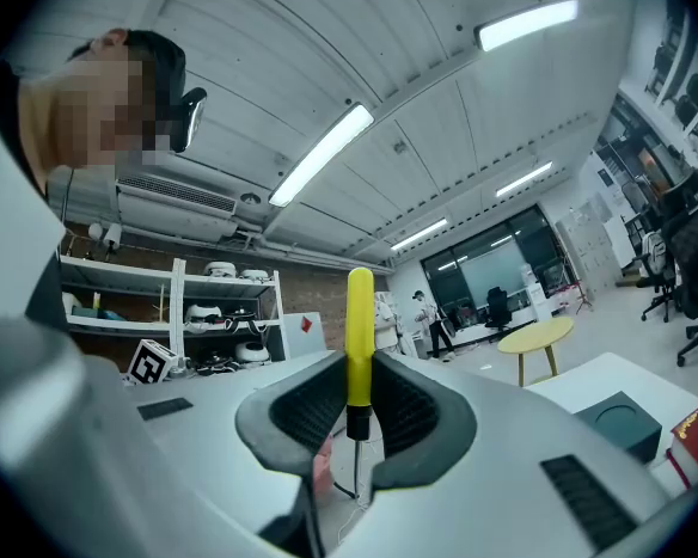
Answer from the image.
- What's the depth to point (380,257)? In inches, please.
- 198 in.
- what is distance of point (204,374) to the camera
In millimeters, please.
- 1170 mm.
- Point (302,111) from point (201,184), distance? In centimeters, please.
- 138 cm.
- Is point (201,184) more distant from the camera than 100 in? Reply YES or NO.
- NO.
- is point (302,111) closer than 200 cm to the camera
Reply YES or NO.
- YES.
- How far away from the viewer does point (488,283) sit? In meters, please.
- 3.77 m.
